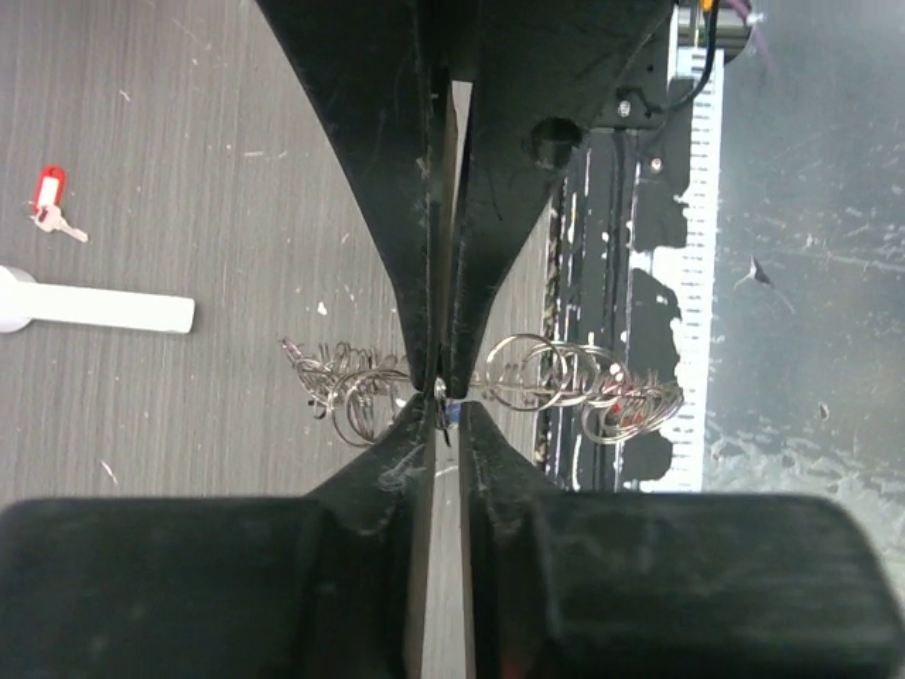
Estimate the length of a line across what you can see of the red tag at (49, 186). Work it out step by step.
Real span ≈ 3.8 cm
Endpoints: (46, 206), (54, 166)
Span in the image = √((54 − 46)² + (206 − 166)²) = 41 px
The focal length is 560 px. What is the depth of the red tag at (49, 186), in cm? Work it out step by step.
Depth = focal length × real span / span in the image = 560 × 3.8 / 41 = 51.9 cm
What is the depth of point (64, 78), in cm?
50.8
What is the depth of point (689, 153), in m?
0.462
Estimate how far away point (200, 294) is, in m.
0.490
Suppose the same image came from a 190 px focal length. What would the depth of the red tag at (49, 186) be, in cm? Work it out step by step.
Depth = focal length × real span / span in the image = 190 × 3.8 / 41 = 17.6 cm
